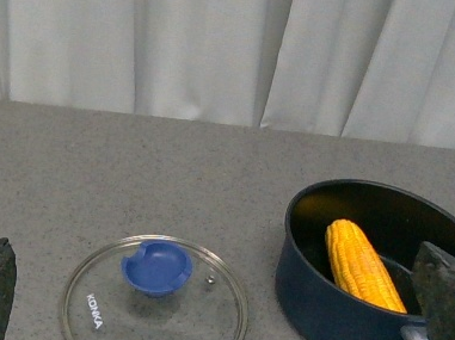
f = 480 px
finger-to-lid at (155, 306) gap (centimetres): 36
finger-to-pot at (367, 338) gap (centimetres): 32
